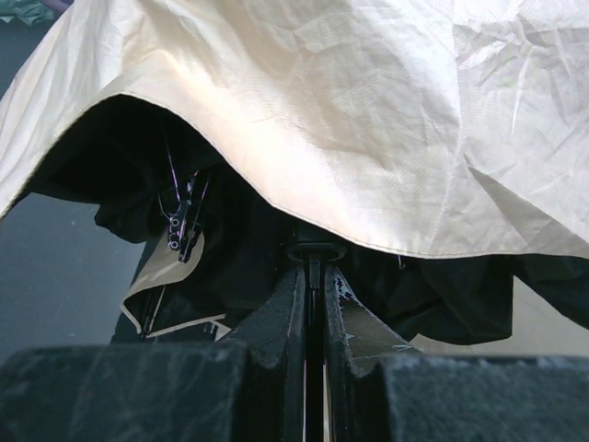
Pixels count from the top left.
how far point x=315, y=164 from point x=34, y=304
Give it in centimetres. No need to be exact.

Looks like 49 cm.

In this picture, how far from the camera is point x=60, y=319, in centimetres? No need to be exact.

That's 48 cm.

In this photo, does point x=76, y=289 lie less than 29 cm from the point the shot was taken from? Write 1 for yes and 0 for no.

0

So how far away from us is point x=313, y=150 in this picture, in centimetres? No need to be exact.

Point x=313, y=150 sits about 13 cm away.

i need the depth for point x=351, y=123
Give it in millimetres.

The camera is 129 mm from point x=351, y=123.

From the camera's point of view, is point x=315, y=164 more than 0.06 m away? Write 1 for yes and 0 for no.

1

